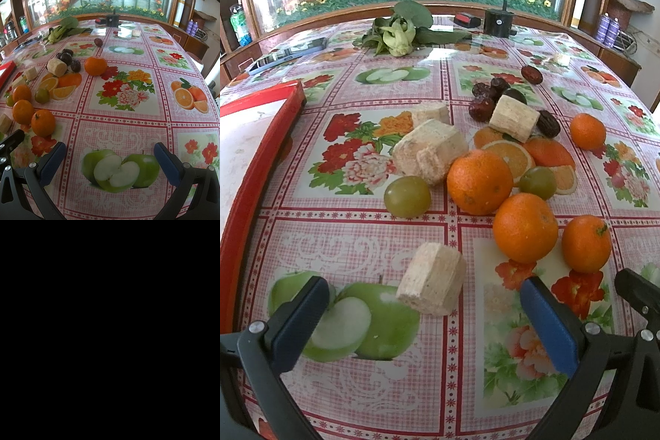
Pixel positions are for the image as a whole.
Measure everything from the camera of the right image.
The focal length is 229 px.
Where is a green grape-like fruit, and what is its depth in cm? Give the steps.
Position in the image: (407, 196)
Opposite edges: (383, 201), (430, 193)
Size in pixels = √((430 − 383)² + (201 − 193)²) = 48 px
True size ≈ 2.5 cm
Depth = focal length × true size ÷ size in pixels = 229 × 2.5 ÷ 48 = 11.9 cm
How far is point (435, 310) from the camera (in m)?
0.093
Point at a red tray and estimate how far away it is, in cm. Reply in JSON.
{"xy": [252, 187], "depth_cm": 11.9}
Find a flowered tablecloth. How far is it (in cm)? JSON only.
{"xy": [368, 250], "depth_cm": 12.2}
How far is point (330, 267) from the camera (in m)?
0.116
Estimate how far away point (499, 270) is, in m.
0.116
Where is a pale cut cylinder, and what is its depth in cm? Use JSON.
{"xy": [512, 118], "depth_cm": 15.2}
